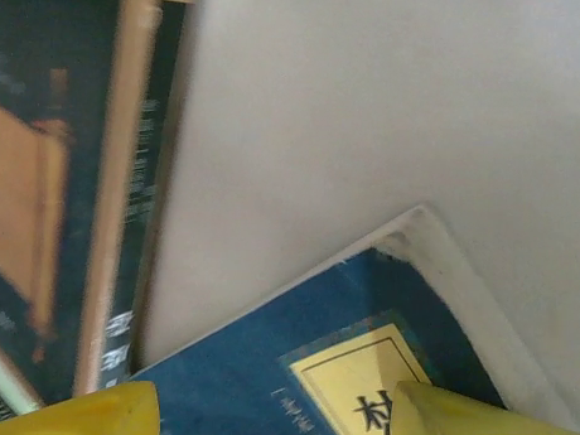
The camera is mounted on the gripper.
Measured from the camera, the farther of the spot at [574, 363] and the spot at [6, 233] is the spot at [6, 233].
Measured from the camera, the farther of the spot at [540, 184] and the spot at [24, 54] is the spot at [24, 54].
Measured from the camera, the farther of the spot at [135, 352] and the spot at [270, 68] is the spot at [135, 352].
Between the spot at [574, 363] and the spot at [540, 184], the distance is 0.032 meters.
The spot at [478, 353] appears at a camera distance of 0.095 meters.
